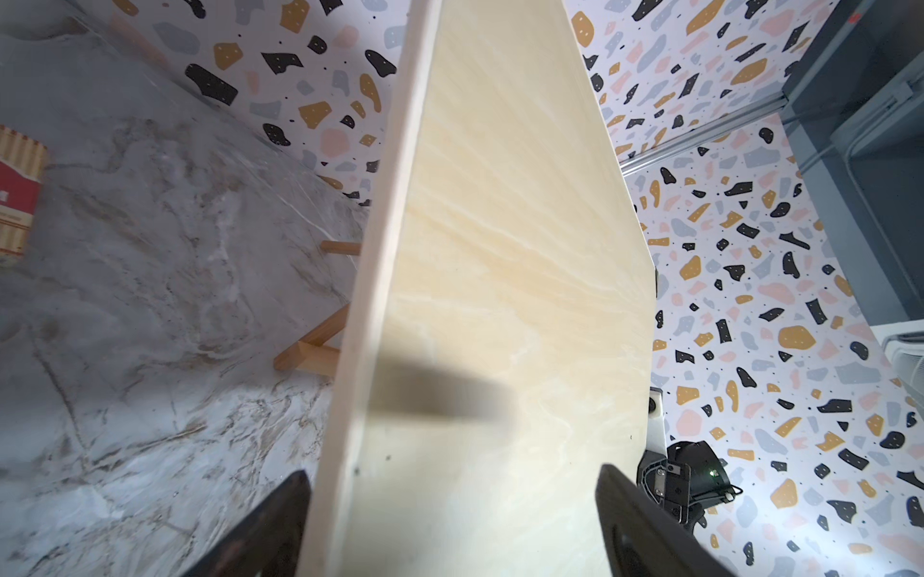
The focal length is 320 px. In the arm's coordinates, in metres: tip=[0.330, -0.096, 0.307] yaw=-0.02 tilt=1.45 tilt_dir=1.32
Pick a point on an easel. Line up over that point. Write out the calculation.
Easel: at (309, 357)
Going straight down, the gripper lands at: (456, 483)
Offset right in the image ≈ 0.094 m (measured in the arm's xy plane; from this camera angle, the point appears left of the landing spot)
Offset up in the image ≈ 0.198 m
Image right, in the arm's axes = (cos(yaw), sin(yaw)) = (cos(-0.02), sin(-0.02)) = (1.000, -0.020)
Image up, in the arm's axes = (-sin(yaw), cos(yaw)) = (0.020, 1.000)
Move = offset right × image right + offset up × image up = 0.094 × (1.000, -0.020) + 0.198 × (0.020, 1.000) = (0.098, 0.196) m
New position = tip + move = (0.330, -0.096) + (0.098, 0.196) = (0.428, 0.100) m
Distance to move = √(0.098² + 0.196²) = 0.219 m
Lined up to begin with (within 0.02 m)? 0.219 ≥ 0.02, so no
